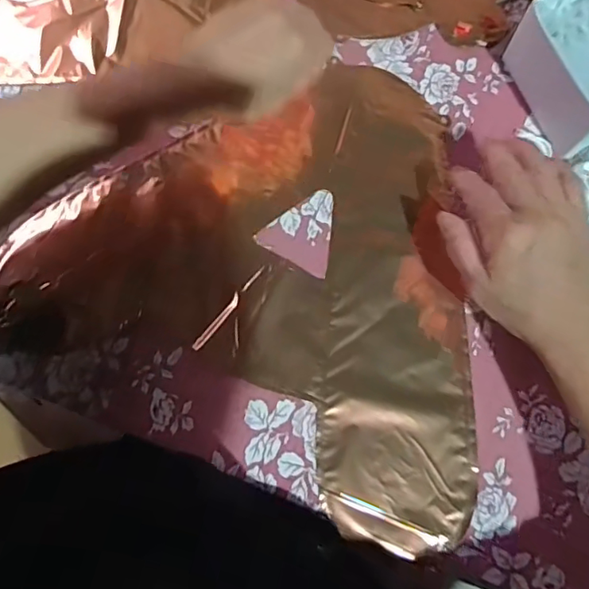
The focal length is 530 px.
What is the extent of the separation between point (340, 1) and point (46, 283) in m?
0.367

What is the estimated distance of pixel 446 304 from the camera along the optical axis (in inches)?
17.14

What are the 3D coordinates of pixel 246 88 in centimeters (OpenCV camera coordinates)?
(-3.2, -13.9, 34.3)

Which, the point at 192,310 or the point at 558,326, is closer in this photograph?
the point at 558,326

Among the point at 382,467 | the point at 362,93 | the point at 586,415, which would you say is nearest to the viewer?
the point at 586,415

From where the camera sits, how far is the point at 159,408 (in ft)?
1.315

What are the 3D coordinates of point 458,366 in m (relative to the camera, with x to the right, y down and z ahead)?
(0.127, 0.054, 0.424)

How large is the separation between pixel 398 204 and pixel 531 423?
0.197 m

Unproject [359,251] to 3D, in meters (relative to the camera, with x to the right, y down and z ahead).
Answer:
(0.054, -0.037, 0.439)

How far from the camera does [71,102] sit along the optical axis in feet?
1.038

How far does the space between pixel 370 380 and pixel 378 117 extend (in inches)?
8.91

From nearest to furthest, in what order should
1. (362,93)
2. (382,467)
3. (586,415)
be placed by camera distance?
(586,415) < (382,467) < (362,93)

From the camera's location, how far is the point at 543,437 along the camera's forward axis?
0.414 meters

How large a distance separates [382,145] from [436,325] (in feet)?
0.527

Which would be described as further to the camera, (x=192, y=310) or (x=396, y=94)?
(x=396, y=94)

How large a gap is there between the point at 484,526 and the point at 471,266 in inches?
7.28

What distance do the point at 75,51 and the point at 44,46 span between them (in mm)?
31

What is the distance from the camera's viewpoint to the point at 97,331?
0.410 meters

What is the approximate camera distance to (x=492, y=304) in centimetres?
35.6

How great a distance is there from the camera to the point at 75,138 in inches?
12.38

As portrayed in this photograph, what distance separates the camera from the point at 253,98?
0.350 metres

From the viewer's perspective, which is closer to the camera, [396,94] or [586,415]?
[586,415]

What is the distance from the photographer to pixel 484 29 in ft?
1.570
